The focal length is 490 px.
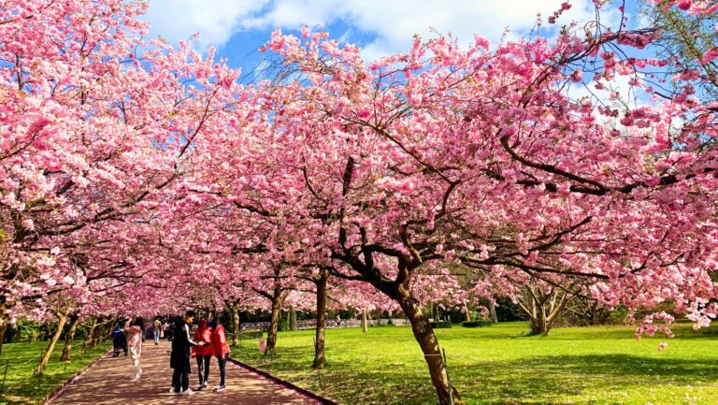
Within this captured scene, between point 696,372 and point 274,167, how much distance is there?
12411 mm

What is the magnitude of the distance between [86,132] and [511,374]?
40.8 ft

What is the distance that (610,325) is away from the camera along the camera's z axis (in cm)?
3806

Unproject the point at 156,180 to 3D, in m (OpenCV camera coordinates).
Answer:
(-4.42, -0.47, 10.70)

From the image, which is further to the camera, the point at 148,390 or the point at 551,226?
the point at 148,390

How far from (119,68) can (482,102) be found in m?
8.39

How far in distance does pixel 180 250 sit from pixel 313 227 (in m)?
4.25

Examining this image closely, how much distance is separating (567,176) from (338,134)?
13.2 feet

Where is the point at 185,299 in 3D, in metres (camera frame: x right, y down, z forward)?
(-13.85, 7.77, 39.16)

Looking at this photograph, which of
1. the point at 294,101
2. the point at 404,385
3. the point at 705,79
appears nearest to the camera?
the point at 705,79

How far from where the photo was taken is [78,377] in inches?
734

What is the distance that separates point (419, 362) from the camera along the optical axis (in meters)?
18.0

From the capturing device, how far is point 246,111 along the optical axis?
12.0 meters

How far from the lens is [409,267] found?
10172mm

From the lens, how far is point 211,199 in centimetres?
1142

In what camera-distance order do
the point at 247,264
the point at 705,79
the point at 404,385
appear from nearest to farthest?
the point at 705,79 < the point at 404,385 < the point at 247,264

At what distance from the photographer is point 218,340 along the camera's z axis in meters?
13.8

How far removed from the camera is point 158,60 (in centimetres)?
1198

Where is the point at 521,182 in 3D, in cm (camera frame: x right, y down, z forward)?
(204, -25, 617)

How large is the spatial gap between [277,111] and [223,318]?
5589cm

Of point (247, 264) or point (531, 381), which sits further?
point (247, 264)

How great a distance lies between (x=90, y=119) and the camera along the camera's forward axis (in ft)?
30.2
